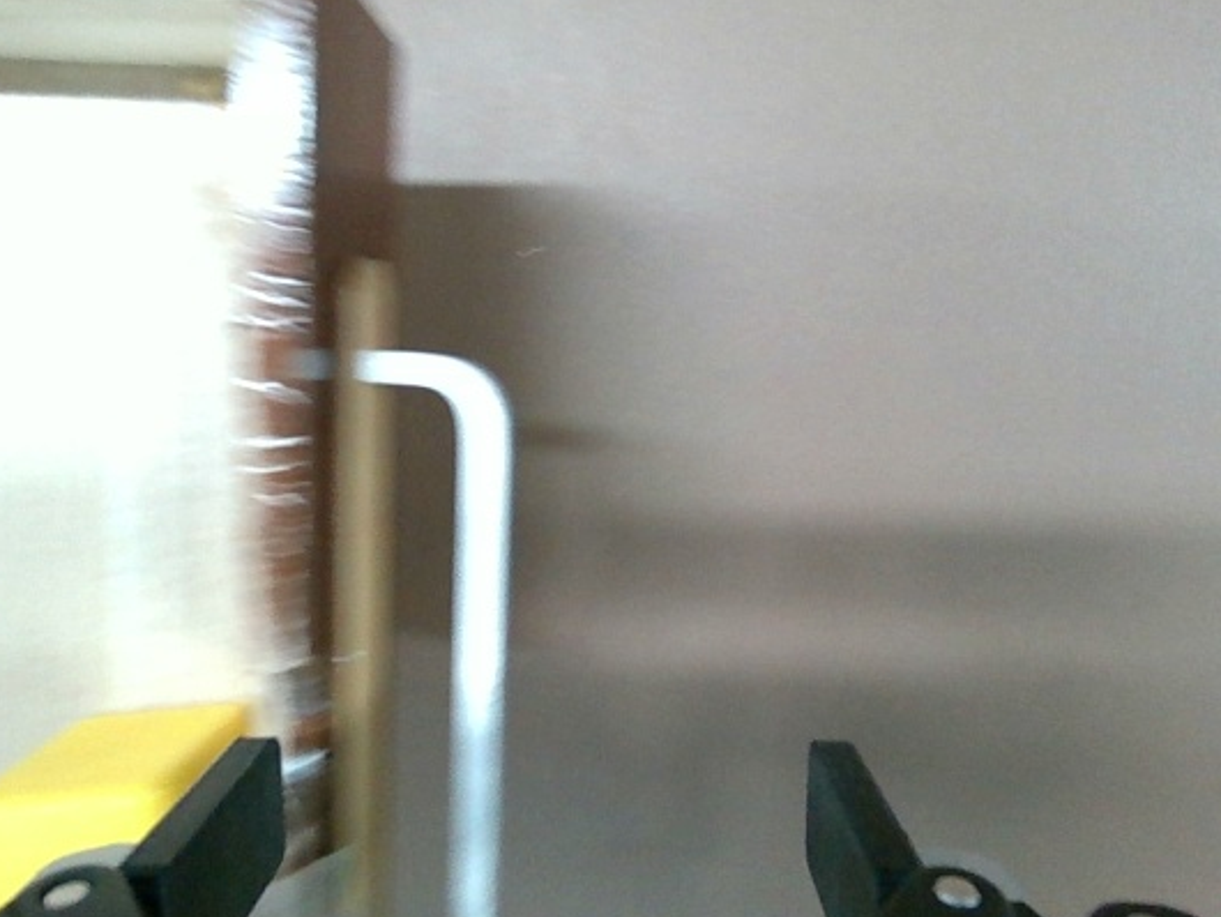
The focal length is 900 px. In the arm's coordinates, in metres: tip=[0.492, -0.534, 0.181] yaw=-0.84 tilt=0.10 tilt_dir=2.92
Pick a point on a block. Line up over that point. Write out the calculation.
Block: at (90, 784)
Spot straight below the gripper: (617, 512)
Gap right in the picture ≈ -0.110 m
Gap up in the picture ≈ -0.024 m
Picture right, in the arm's axes = (cos(yaw), sin(yaw)) = (cos(-0.84), sin(-0.84)) = (0.667, -0.745)
Picture up, in the arm's axes = (-sin(yaw), cos(yaw)) = (0.745, 0.667)
Move = gap right × picture right + gap up × picture up = -0.110 × (0.667, -0.745) + (-0.024) × (0.745, 0.667) = (-0.091, 0.066) m
Goal = tip + move = (0.492, -0.534) + (-0.091, 0.066) = (0.401, -0.468) m
Distance to move = √((-0.091)² + 0.066²) = 0.112 m
Lined up to begin with (within 0.02 m)? 0.112 ≥ 0.02, so no
